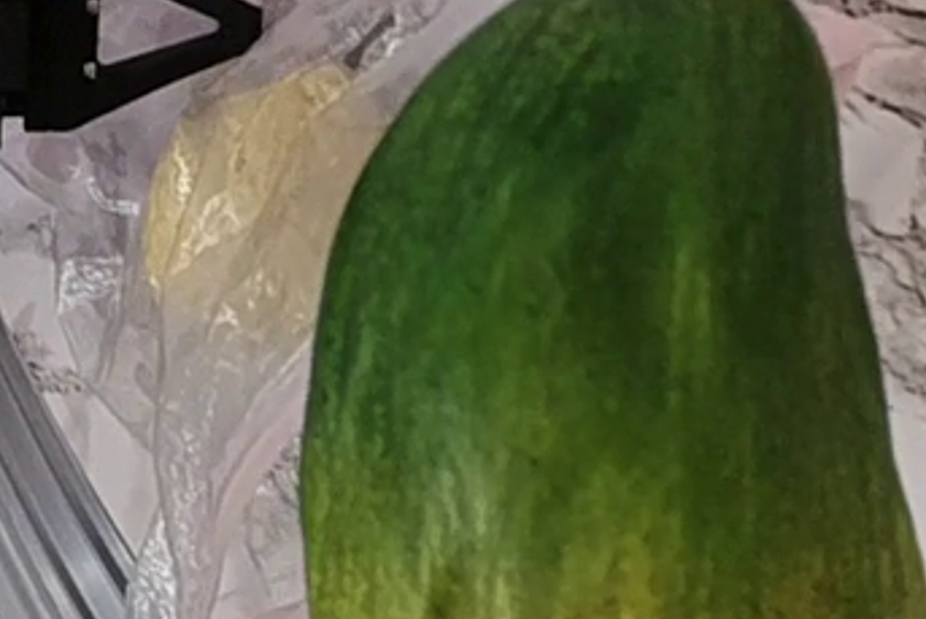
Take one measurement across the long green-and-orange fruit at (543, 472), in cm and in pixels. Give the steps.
Physical size ≈ 5.3 cm
Edges: (304, 518), (884, 407)
Size in pixels = sqrt((884 - 304)^2 + (518 - 407)^2) = 591 px
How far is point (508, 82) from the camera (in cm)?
8.2
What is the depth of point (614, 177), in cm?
7.7
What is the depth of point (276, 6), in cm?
33.3
